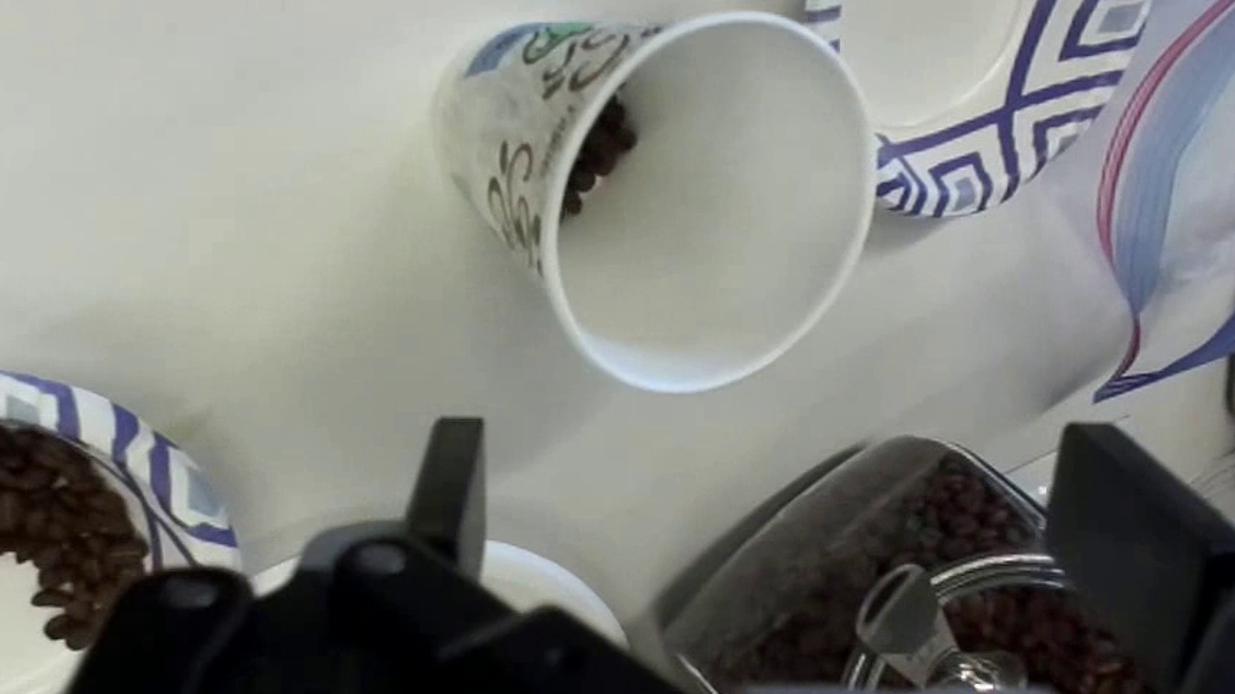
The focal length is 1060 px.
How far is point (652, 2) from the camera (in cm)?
33.6
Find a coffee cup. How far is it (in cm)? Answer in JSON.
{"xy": [715, 218], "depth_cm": 29.5}
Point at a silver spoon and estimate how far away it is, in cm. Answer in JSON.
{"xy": [910, 622], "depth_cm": 32.9}
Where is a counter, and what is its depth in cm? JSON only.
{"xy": [141, 144], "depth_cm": 28.7}
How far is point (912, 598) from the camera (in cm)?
32.8
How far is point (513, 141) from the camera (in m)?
0.249
